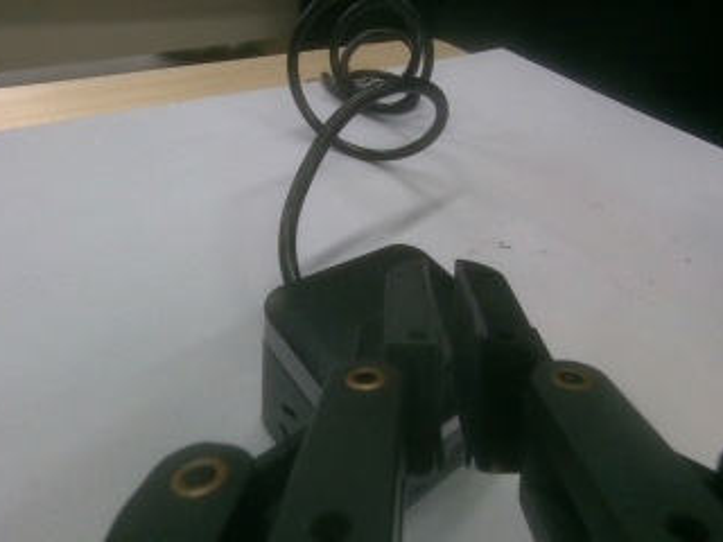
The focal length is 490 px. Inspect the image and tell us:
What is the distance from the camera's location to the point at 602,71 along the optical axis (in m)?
0.715

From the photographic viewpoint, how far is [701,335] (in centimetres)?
24.3

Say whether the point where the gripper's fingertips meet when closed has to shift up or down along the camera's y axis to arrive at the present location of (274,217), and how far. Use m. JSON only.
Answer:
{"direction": "up", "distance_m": 0.035}

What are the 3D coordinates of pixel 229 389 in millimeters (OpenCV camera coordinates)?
(-48, 43, 181)

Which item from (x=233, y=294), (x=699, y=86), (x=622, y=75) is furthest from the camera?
(x=622, y=75)

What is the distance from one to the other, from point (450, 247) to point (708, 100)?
0.578m

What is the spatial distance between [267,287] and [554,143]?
0.921ft

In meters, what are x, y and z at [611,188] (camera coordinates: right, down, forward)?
(0.183, -0.060, 0.347)

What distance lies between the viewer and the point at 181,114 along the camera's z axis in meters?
0.325

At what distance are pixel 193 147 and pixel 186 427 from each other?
18.5 cm

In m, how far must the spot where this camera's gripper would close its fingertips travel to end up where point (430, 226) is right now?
0.167

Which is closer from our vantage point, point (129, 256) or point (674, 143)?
point (129, 256)

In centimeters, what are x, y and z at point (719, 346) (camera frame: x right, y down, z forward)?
(18.3, 3.9, 23.8)

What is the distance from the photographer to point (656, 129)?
0.451 meters

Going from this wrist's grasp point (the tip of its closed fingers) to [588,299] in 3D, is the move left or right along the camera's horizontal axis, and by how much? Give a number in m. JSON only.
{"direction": "right", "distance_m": 0.102}

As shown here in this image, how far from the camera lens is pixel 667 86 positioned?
64.9 cm

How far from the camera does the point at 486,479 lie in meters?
0.169

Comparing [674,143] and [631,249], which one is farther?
[674,143]

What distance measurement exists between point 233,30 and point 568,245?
154.9 centimetres

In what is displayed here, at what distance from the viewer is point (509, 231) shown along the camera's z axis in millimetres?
285

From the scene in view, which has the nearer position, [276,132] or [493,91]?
[276,132]

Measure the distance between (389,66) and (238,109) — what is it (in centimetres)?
20.8

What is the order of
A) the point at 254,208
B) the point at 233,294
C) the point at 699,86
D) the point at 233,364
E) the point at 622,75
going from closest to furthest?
1. the point at 233,364
2. the point at 233,294
3. the point at 254,208
4. the point at 699,86
5. the point at 622,75

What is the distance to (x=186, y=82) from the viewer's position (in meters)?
0.402

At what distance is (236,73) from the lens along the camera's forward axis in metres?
0.428

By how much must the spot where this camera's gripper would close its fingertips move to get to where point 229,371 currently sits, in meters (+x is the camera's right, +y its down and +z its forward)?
(-0.066, 0.030, 0.074)

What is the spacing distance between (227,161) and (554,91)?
35.2cm
